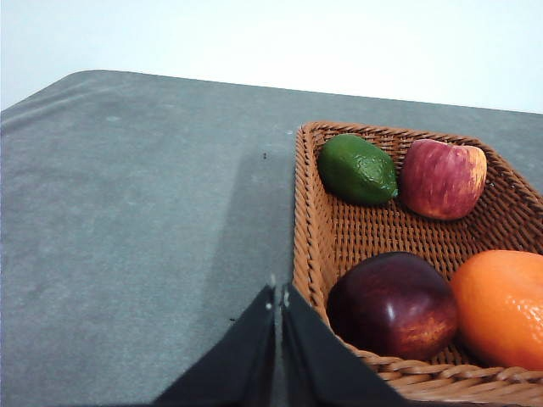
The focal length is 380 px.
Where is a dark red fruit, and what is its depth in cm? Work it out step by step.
Pixel: (392, 303)
Endpoints: (329, 294), (456, 312)
Size in the image = √((456 - 329)² + (312 - 294)²) = 128 px
Actual size ≈ 6.7 cm
Depth = focal length · actual size / size in the image = 380 · 6.7 / 128 = 19.9 cm
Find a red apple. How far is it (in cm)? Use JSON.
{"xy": [442, 178], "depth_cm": 32.4}
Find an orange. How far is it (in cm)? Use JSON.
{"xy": [501, 305], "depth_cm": 20.5}
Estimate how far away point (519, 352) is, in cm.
19.7
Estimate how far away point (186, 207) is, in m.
0.364
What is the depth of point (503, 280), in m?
0.215
